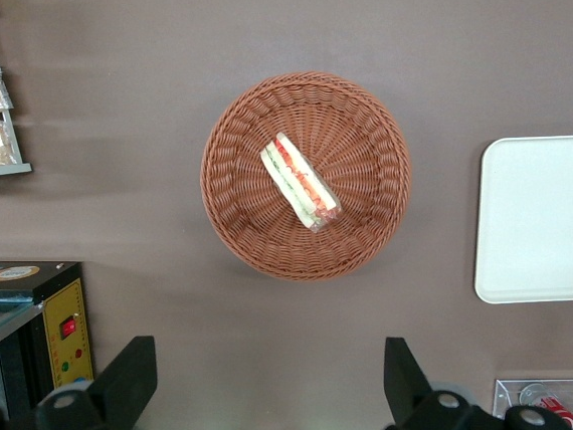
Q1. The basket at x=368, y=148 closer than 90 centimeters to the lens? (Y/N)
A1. Y

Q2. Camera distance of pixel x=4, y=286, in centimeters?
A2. 53.3 centimeters

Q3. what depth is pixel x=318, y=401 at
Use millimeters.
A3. 682 millimeters

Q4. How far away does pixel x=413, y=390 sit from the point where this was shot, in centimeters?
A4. 11.1 centimeters

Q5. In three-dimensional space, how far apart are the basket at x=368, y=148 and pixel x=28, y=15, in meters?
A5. 0.520 meters

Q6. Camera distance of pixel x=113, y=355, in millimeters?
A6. 678 millimeters

